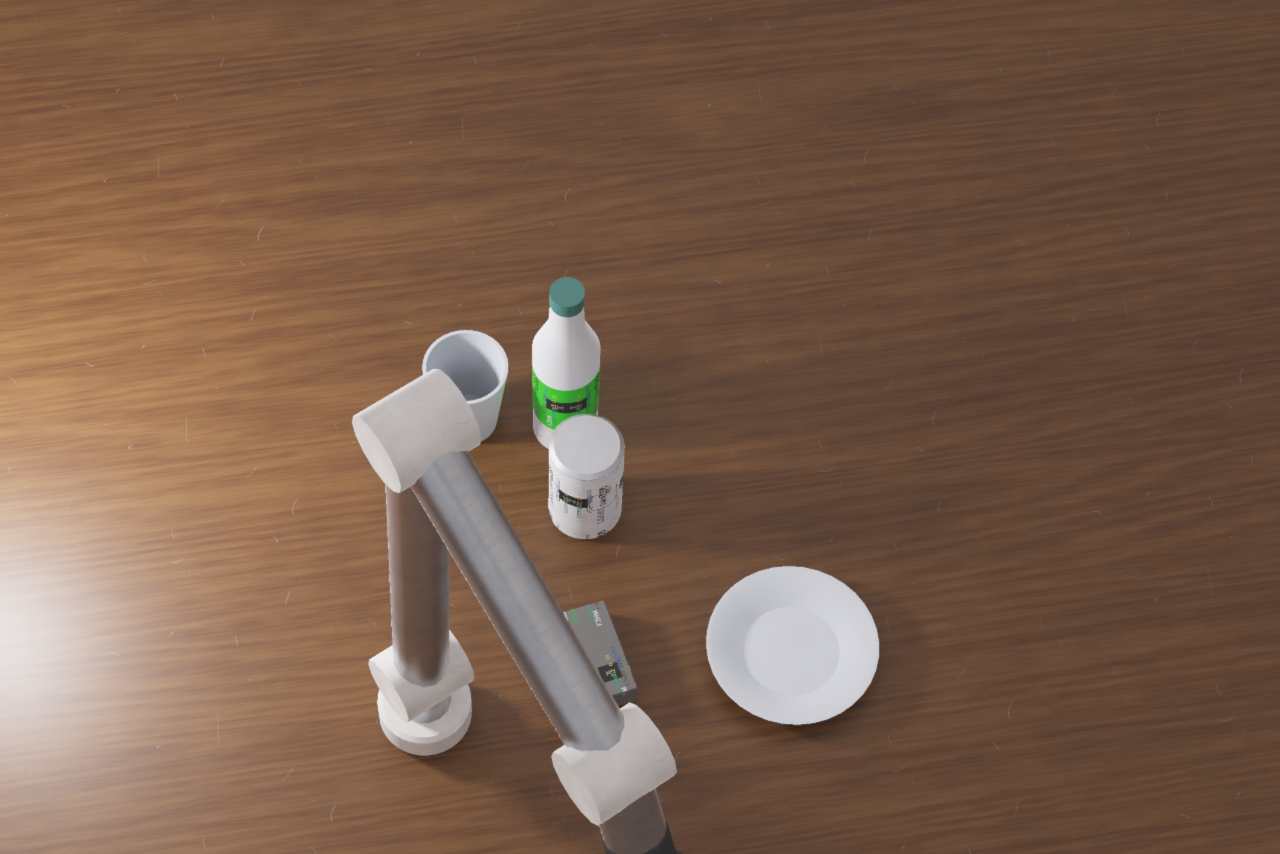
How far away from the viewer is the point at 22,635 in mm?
2364

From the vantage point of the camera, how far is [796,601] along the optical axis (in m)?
2.397

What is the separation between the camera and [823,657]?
2.374 metres

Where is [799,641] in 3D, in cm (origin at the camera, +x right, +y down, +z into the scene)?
(14.1, 19.0, 238.0)

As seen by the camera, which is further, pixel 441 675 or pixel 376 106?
pixel 376 106

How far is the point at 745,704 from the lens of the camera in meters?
2.334

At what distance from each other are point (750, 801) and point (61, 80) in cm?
100.3

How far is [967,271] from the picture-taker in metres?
2.580

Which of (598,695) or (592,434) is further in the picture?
(592,434)

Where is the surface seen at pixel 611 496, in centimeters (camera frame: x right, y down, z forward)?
(-2.5, 6.1, 236.9)

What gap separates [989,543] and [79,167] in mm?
947

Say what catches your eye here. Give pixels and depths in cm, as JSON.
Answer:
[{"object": "bottle", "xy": [564, 361], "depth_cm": 233.8}, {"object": "plate", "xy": [792, 645], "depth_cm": 237.8}]

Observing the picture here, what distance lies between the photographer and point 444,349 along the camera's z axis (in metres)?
2.427

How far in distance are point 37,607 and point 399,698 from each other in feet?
1.226

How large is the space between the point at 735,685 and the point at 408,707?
0.300 meters

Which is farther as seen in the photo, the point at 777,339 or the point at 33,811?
the point at 777,339

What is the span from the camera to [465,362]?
2.453m

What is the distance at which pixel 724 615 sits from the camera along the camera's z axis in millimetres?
2378
